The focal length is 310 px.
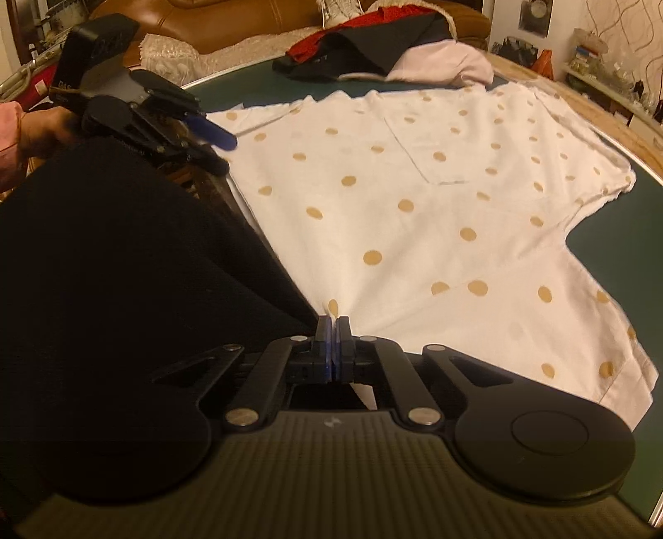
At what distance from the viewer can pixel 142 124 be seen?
0.19 metres

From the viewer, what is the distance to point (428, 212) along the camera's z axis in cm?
26.7

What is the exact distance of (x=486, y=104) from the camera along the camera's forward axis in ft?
1.23

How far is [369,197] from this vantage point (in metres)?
0.27

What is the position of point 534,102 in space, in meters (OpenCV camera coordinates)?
(0.337, -0.261, 0.385)

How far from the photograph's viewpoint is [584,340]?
0.18 metres

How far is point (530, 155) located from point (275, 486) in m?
0.42

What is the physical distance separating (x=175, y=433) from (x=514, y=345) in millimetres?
216

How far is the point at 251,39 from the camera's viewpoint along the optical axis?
1.12 metres

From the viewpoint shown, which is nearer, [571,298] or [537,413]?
[537,413]

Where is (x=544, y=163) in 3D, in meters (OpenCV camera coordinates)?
(0.265, -0.120, 0.307)

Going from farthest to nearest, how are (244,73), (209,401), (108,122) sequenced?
(244,73), (108,122), (209,401)

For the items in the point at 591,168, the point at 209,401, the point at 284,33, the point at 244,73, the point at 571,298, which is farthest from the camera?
the point at 284,33

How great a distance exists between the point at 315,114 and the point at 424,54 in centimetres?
26.9

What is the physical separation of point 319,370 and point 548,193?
0.33 m

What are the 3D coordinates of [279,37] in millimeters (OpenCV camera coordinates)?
(-224, -953, 1075)

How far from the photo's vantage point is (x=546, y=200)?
271mm

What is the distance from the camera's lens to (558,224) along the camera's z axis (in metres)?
0.25

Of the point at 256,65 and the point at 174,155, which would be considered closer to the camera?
the point at 174,155

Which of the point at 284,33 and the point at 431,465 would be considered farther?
the point at 284,33

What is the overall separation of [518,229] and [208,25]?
59.15 inches

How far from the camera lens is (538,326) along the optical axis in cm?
19.3

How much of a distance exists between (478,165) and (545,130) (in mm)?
173
